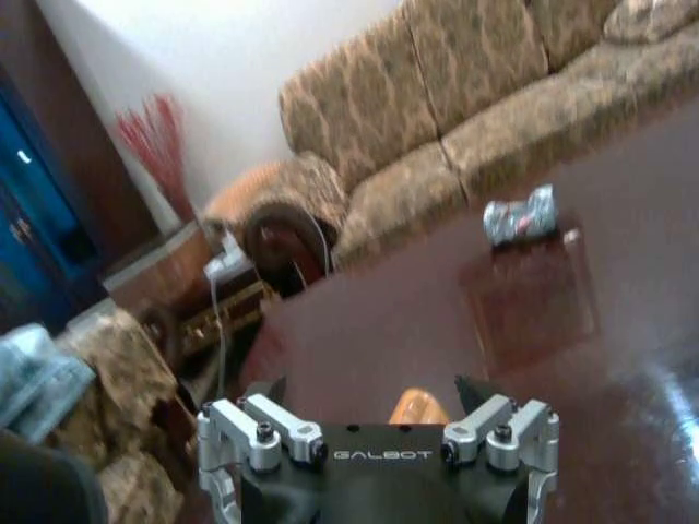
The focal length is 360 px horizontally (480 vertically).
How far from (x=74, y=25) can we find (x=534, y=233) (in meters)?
2.75

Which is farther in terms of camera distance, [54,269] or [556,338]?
[54,269]

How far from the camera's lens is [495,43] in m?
1.66

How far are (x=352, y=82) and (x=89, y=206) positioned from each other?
1.65 m

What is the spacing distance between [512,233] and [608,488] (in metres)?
0.41

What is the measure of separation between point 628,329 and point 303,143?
170.5cm

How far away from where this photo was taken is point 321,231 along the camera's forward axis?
1.43m

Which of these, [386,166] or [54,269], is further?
[54,269]

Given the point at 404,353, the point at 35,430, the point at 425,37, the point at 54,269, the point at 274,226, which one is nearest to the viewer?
the point at 404,353

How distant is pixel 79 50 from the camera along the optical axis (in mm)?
2200

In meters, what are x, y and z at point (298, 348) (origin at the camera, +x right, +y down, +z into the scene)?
(-0.117, 0.134, 0.783)

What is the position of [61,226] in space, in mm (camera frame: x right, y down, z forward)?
(-1770, -191, 2146)

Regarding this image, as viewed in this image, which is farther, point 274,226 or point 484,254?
point 274,226

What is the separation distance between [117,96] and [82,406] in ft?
6.15

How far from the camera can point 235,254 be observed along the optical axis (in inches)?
65.34

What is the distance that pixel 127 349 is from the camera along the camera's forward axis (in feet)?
3.43

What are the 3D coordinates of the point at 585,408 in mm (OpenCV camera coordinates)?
(241, 109, 361)

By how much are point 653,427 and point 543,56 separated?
66.34 inches

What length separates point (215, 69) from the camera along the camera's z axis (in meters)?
2.16

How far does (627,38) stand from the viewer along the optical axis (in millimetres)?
1337

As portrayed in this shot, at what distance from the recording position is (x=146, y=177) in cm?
241.6

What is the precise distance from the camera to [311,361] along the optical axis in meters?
0.71

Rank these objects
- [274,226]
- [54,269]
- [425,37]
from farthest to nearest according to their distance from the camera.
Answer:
[54,269]
[425,37]
[274,226]
